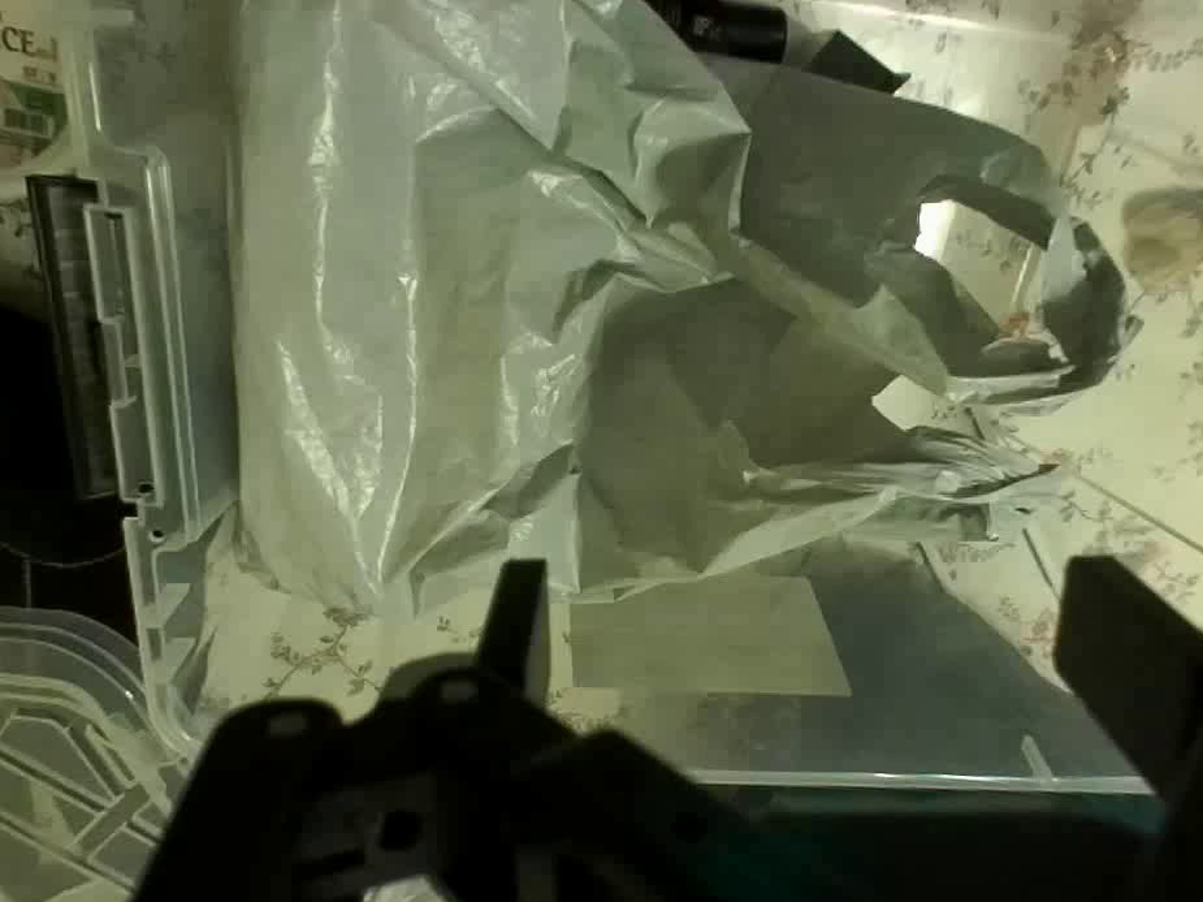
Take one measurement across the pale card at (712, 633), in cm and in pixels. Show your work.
True size ~ 16.1 cm
Endpoints: (570, 633), (830, 633)
Size in pixels = 830 - 570 = 260 px
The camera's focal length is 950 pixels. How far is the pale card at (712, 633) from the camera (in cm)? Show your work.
Depth = focal length * true size / size in pixels = 950 * 16.1 / 260 = 58.8 cm
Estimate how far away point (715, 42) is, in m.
0.530
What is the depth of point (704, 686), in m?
0.538
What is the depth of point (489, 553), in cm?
44.0
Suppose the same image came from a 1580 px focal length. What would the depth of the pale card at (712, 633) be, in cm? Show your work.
Depth = focal length * true size / size in pixels = 1580 * 16.1 / 260 = 97.8 cm
